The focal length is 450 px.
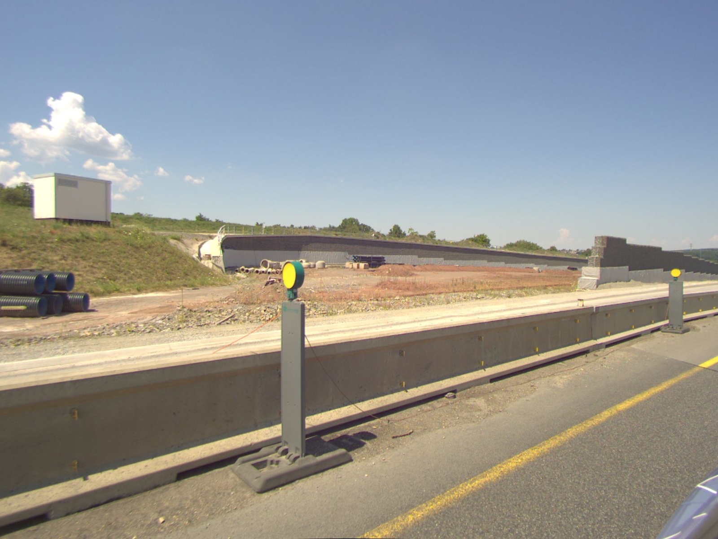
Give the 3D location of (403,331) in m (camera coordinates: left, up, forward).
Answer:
(-1.02, -1.38, 10.36)

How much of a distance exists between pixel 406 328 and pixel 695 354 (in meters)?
5.59

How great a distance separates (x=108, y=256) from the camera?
2550 cm

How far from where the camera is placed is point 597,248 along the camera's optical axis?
43877mm

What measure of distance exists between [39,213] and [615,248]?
1981 inches

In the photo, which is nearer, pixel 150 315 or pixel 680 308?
pixel 680 308

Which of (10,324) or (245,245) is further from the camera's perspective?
(245,245)

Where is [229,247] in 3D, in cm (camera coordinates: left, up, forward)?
(1543, 246, 5264)

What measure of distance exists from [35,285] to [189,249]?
26.5 meters

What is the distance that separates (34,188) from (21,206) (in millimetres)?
25979

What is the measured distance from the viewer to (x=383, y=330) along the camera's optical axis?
10.3 meters

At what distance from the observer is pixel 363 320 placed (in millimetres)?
12290

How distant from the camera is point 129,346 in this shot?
794 cm

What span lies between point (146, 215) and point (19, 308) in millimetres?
52219

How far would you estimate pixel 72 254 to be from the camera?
23.9 metres

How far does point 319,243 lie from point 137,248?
4444 centimetres

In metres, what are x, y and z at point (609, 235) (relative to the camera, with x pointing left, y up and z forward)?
(-24.54, 3.18, 44.02)

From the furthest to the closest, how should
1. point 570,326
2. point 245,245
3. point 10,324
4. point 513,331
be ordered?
point 245,245 → point 10,324 → point 570,326 → point 513,331

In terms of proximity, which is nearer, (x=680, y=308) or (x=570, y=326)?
(x=570, y=326)

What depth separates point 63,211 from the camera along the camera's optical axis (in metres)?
29.1

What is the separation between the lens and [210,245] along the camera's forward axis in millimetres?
43902

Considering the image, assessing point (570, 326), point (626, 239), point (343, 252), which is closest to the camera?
point (570, 326)

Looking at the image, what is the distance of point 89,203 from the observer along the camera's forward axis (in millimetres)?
30589
